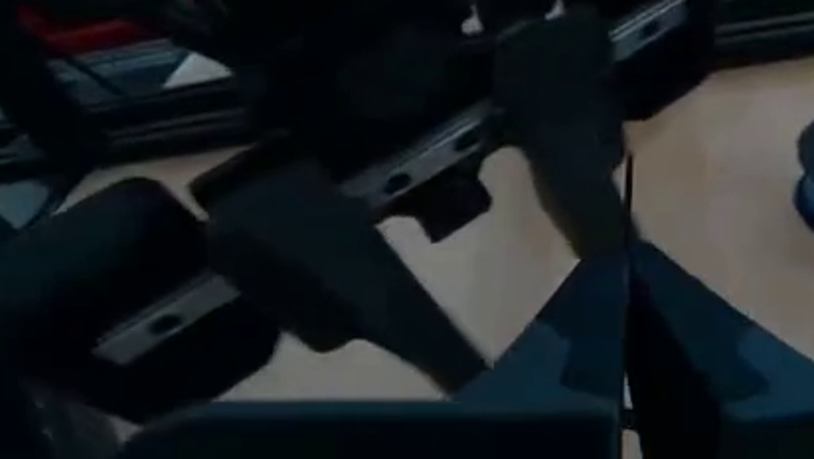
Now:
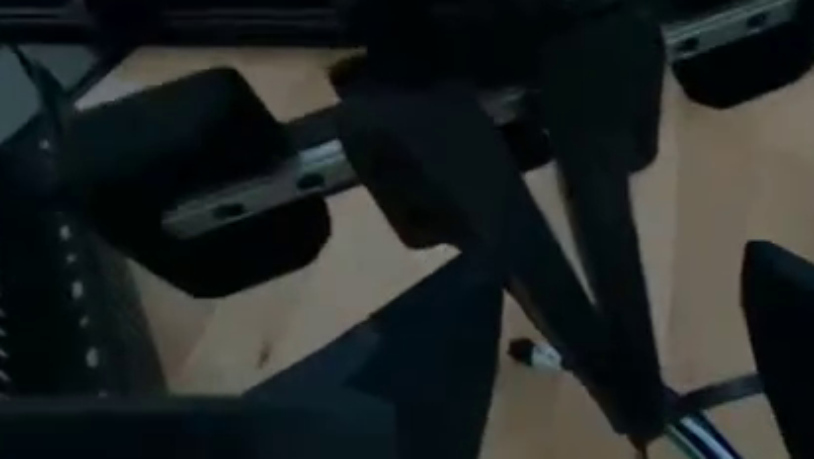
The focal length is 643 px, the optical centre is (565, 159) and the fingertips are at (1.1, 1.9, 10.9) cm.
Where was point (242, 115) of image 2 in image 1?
[159, 222]
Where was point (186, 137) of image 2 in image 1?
[101, 254]
